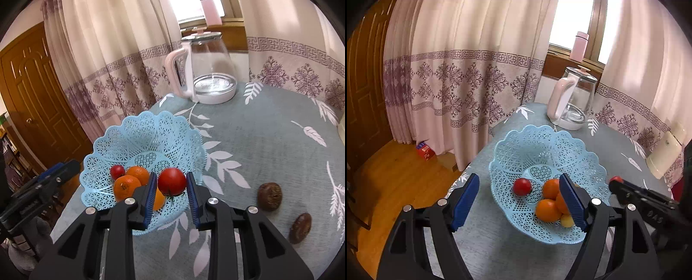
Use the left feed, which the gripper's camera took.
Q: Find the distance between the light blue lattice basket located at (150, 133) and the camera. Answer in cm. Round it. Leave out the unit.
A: 27
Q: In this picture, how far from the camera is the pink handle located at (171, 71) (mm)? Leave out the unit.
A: 277
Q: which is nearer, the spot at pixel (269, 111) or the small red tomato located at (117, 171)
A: small red tomato located at (117, 171)
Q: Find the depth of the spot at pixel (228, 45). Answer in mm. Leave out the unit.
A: 380
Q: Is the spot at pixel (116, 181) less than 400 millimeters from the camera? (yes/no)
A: Yes
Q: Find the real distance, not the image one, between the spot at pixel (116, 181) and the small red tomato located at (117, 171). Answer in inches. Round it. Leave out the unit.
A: 2
